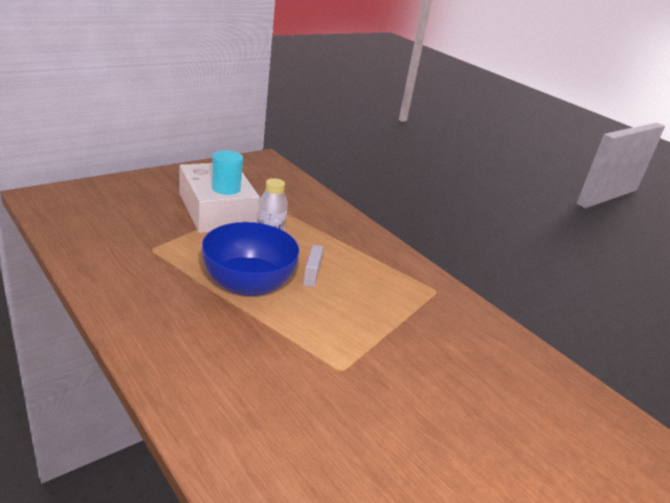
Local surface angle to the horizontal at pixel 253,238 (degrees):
72°
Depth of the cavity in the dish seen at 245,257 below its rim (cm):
5 centimetres
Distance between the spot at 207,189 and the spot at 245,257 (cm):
15 centimetres
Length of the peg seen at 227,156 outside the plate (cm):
6 centimetres
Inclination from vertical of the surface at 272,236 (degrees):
9°
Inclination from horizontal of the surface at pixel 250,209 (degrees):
90°
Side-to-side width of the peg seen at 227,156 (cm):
5 centimetres
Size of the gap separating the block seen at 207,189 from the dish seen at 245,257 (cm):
7 centimetres
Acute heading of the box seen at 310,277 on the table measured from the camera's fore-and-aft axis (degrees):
2°
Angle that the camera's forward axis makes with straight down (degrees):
59°
